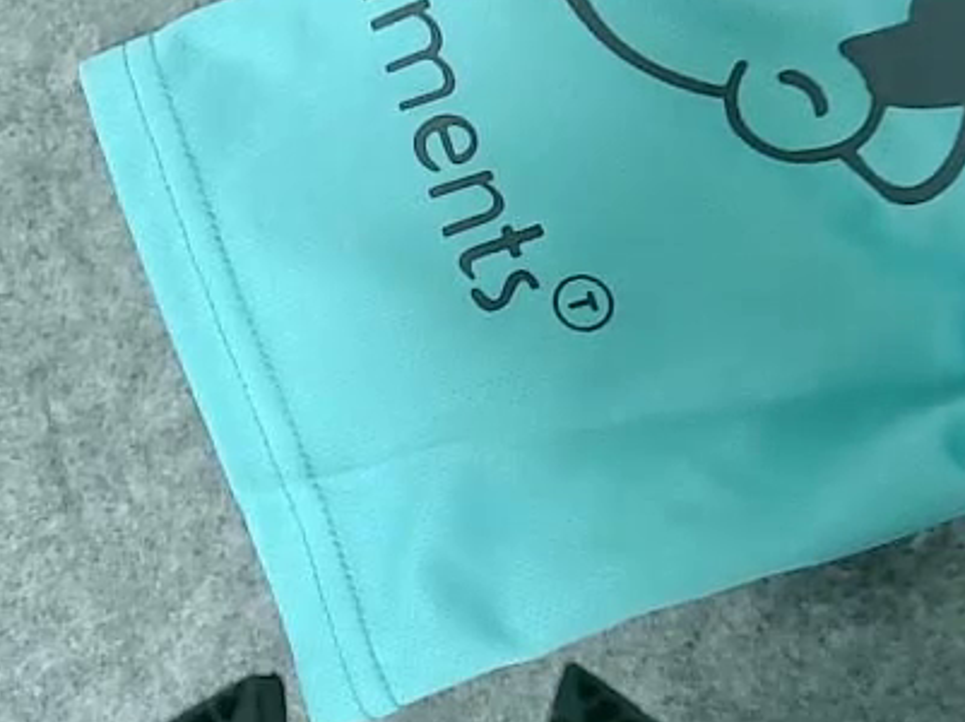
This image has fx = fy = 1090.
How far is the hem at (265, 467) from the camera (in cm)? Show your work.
True span: about 14.1 cm
Edges: (111, 51), (359, 721)
Apparent span = sqrt((359 - 111)^2 + (721 - 51)^2) = 714 px
Distance = focal length * true span / apparent span = 1090 * 14.1 / 714 = 21.5 cm
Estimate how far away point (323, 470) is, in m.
0.218
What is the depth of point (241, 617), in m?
0.228
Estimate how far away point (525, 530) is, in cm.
21.2
